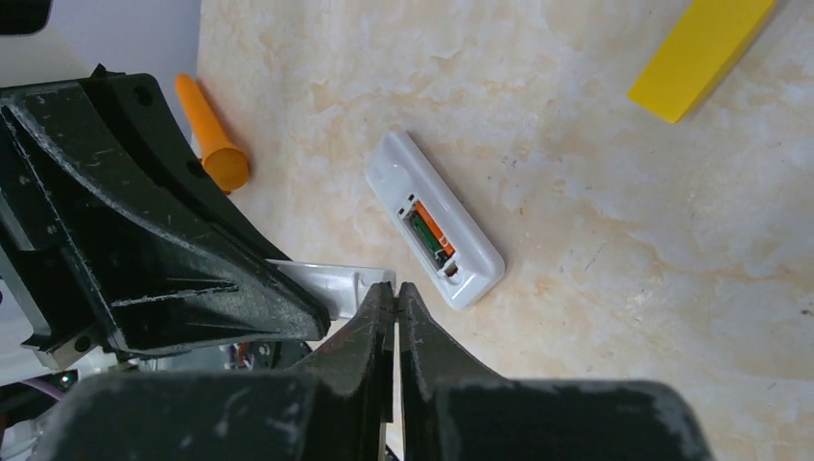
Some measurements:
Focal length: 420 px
Query: how far is the orange battery at (419,206) off the gripper centerline, left or right? [inches] Reply in plain English.
Result: The lateral offset of the orange battery at (419,206) from the gripper fingertips is 0.5 inches to the right.
Query: In the photo, does the yellow block at (705,45) appear to the left of the hand?
Result: Nope.
Query: Project the fingertip-to-yellow block at (705,45) vector onto the approach axis: how long is it? [inches] Reply in plain English.
Result: The forward offset of the yellow block at (705,45) from the gripper's fingertips along the gripper's axis is 3.2 inches.
